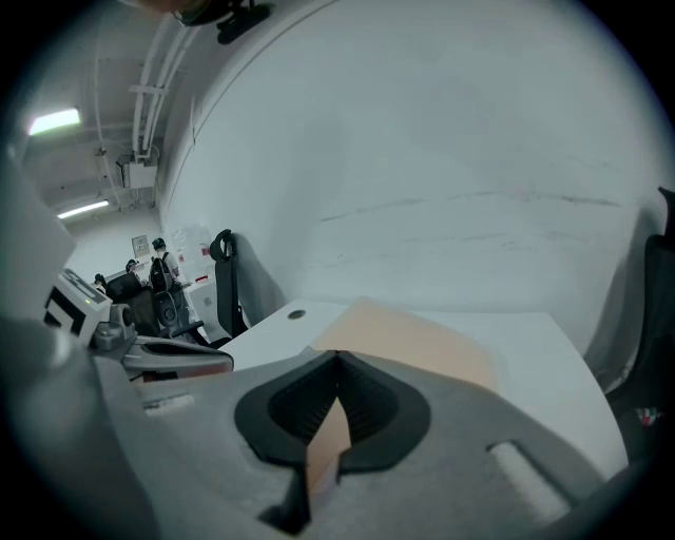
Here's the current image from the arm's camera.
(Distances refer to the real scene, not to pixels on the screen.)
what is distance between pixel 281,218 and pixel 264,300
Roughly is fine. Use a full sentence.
Measured in 3D, the distance from pixel 281,218 to pixel 264,300 is 52 centimeters.
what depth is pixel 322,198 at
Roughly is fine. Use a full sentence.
The camera sees pixel 322,198 at a depth of 52 centimeters.
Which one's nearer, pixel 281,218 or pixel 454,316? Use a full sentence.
Weighing pixel 281,218 against pixel 454,316 for camera distance, the nearer is pixel 454,316.
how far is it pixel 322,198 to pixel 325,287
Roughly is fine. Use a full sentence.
Measured point to point, pixel 322,198 and pixel 325,287 are 33 centimeters apart.
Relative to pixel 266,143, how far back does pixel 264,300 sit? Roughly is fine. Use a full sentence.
From the viewpoint, pixel 264,300 is farther than pixel 266,143 by approximately 34 centimeters.
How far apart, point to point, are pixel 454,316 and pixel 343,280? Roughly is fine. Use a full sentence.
The distance separating pixel 454,316 and pixel 343,280 is roughly 38 centimeters.
